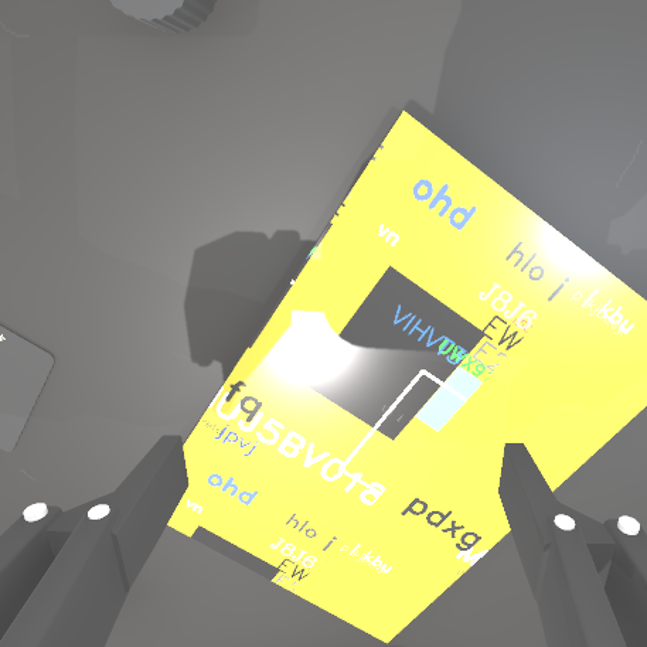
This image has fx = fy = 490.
How distant is the book from the gripper fingertips (millimetres)? Leave out the unit.
Answer:
37
Is the spot at (484, 579) less than 74 mm away from the gripper tips or not?
Answer:
nope
How much left-right adjustment before the fingers are lined up with the spot at (637, 13) (millimetres)?
Answer:
right by 81
How far away along the pointing direction is the spot at (637, 13) from the gripper fingertips (millimetres)? Leave out the unit.
Answer:
32
